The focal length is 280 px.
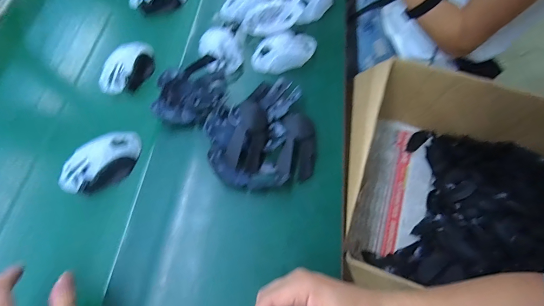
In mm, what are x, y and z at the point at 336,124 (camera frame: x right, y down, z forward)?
(107, -47, 466)

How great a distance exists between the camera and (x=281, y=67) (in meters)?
0.506

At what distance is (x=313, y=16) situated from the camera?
0.566 metres

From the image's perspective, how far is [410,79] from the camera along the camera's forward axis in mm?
613

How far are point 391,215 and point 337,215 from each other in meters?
0.280

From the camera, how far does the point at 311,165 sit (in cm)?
42.3

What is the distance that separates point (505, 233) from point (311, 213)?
417 millimetres

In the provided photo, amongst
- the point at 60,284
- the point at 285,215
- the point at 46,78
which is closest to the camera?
the point at 60,284

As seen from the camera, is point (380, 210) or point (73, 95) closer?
point (380, 210)

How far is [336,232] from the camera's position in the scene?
0.395 metres

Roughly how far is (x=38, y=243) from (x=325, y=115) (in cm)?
67.7

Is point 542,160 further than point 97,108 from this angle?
No

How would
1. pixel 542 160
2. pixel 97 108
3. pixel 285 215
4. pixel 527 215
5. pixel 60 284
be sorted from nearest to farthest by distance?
1. pixel 60 284
2. pixel 285 215
3. pixel 527 215
4. pixel 542 160
5. pixel 97 108

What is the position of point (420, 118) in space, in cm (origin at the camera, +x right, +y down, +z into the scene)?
(36.0, -8.4, 68.4)

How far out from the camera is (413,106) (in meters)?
0.658

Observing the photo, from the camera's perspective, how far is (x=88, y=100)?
0.744 meters

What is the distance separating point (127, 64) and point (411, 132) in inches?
25.08

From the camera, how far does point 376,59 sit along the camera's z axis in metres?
0.698

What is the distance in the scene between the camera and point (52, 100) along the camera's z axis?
0.682 meters

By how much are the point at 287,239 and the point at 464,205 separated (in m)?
0.432

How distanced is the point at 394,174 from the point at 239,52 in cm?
44.5

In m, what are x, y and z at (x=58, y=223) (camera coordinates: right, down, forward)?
(-0.508, 0.166, 0.668)

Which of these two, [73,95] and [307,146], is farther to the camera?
[73,95]
